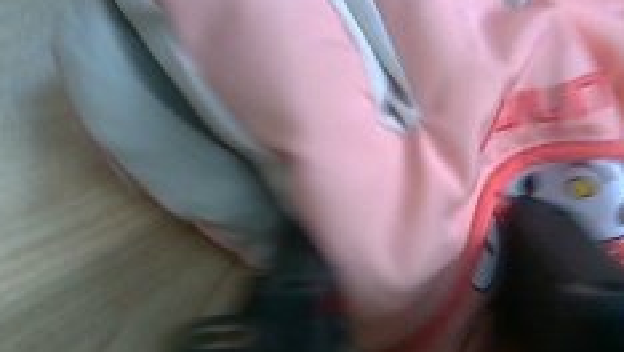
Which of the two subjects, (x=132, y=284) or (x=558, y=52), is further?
(x=132, y=284)

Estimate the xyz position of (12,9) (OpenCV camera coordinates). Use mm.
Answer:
(-55, -30, 115)

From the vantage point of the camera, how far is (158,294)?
0.107 meters

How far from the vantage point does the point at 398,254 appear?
0.081 metres

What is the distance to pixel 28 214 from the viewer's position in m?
0.103

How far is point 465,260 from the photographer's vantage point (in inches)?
3.29

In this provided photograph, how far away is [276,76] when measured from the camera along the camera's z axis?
7.9 centimetres

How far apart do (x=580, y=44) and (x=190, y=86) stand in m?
0.058

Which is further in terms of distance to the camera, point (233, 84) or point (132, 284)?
point (132, 284)

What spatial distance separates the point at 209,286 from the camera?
11.2 centimetres

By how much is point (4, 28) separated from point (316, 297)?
0.262 feet

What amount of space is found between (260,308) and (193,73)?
0.109 ft

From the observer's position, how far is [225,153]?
89mm

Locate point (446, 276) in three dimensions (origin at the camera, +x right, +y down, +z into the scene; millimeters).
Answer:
(20, 15, 83)

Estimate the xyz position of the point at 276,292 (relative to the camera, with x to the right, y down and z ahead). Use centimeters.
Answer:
(-0.5, 1.5, 7.5)

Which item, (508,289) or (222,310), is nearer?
(508,289)

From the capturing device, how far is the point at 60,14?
0.119m

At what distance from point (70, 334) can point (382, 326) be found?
5.3cm

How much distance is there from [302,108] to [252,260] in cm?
3.5

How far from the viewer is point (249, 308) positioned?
0.077 metres

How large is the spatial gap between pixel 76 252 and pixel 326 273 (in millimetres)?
49
